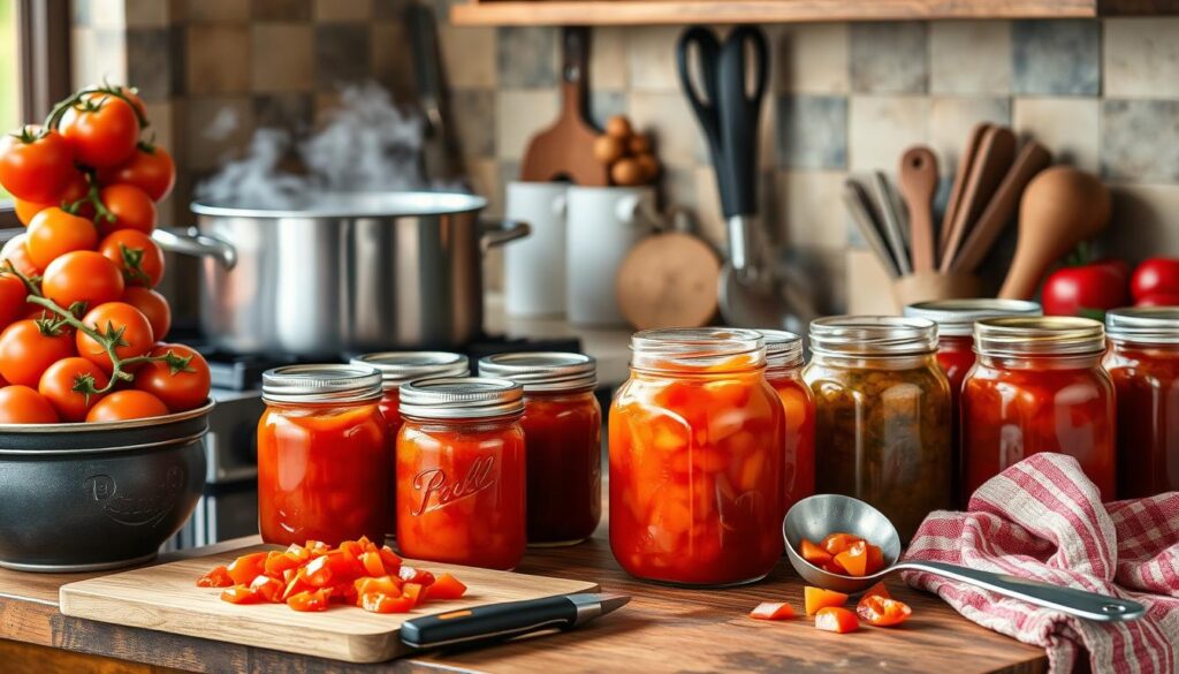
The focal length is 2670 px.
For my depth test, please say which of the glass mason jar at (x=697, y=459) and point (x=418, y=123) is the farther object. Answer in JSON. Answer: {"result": "point (x=418, y=123)"}
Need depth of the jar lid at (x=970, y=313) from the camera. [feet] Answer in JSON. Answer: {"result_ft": 6.1}
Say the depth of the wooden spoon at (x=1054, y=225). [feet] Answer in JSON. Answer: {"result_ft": 8.3}
